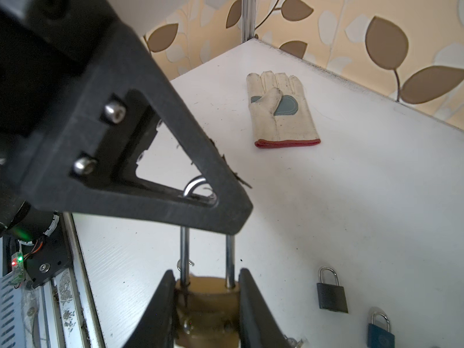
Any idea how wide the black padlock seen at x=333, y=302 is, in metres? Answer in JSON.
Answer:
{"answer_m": 0.034}
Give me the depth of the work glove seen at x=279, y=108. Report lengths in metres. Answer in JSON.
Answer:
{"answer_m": 0.464}
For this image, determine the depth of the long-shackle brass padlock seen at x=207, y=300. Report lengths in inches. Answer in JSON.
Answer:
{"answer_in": 3.0}
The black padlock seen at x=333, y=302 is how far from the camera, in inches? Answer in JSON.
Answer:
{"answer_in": 9.9}
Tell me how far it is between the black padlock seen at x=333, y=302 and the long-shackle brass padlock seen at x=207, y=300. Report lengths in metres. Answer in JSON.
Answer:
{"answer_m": 0.262}
